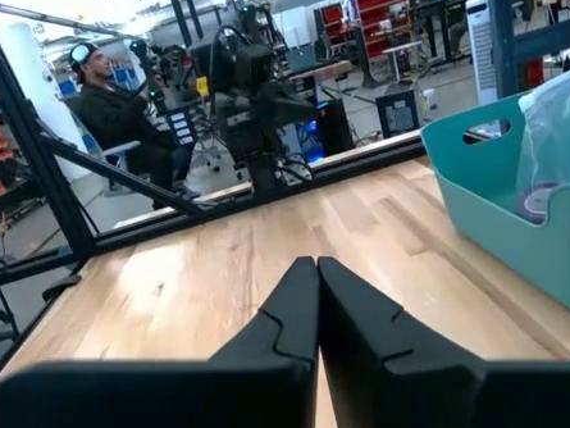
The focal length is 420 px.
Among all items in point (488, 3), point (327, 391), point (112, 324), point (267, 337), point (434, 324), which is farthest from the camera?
point (488, 3)

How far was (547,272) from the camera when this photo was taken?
0.32 m

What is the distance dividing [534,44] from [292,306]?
2244 mm

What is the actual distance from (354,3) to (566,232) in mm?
4696

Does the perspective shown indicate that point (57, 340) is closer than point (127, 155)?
Yes

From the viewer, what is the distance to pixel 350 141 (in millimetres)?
3104

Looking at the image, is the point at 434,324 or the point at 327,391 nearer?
the point at 327,391

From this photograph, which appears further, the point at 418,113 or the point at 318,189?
the point at 418,113

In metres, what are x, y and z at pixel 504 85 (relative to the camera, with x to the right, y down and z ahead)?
(0.989, -0.581, 1.893)

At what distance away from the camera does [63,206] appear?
736 mm

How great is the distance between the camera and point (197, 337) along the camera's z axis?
43.5 cm

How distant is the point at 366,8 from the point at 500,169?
463.2 centimetres

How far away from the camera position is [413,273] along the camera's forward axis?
0.43 m

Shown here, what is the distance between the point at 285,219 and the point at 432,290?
314mm

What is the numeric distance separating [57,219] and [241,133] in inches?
15.47

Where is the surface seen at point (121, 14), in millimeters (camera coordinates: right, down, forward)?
(-1691, -2055, 4253)

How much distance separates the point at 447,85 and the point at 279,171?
161.29 inches

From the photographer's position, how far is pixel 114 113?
8.091 ft

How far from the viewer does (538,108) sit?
1.168ft

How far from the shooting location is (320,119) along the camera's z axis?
2965 millimetres

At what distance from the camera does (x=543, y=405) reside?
36 mm

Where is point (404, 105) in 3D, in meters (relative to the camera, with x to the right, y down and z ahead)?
(0.731, -0.664, 2.576)

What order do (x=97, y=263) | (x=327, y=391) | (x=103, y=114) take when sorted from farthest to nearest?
(x=103, y=114), (x=97, y=263), (x=327, y=391)
